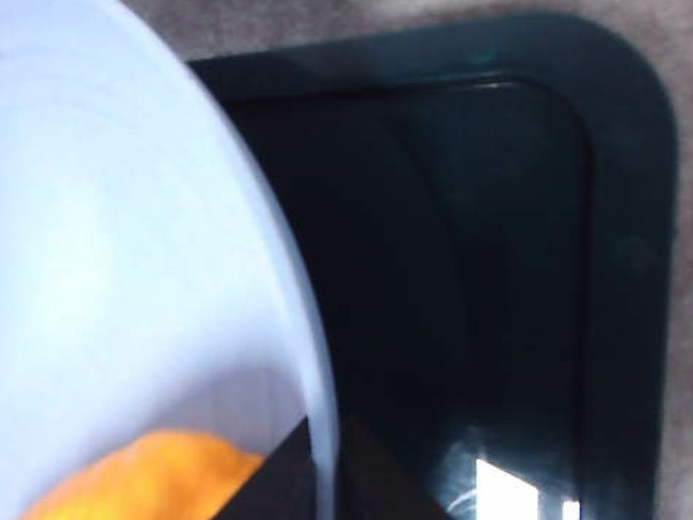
deeper of the surface at 407,278 and the surface at 26,105: The surface at 26,105.
distance between the surface at 285,427 and the surface at 674,204: 3.2 inches.
the surface at 61,353 to the surface at 407,278 dist: 3.9 inches.
Euclidean the surface at 589,9–the surface at 223,478: 4.3 inches.
range to the surface at 674,204: 4.4 inches.
the surface at 61,353 range from camera: 6.8 inches.
